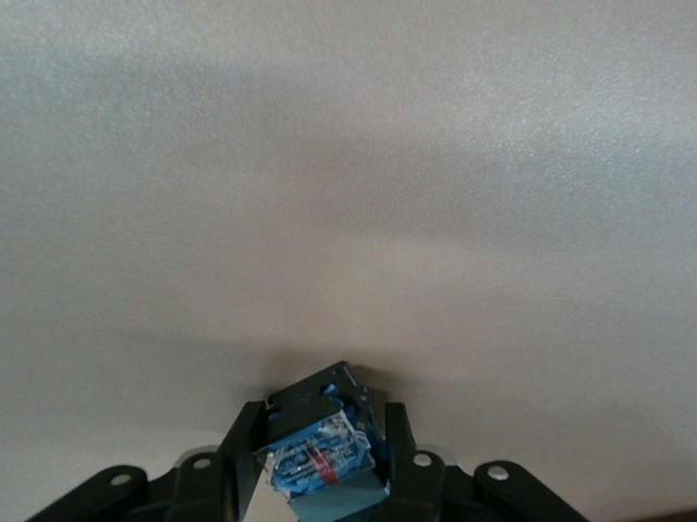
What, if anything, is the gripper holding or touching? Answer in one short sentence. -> It is holding a small black and blue object with a red mark between its fingers.
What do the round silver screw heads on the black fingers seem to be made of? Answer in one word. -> Metal.
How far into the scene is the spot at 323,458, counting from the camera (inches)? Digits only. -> 5.1
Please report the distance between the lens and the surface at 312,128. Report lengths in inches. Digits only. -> 5.0
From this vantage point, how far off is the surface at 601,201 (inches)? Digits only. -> 5.3
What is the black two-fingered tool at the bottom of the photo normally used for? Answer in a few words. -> Gripping and picking up objects.
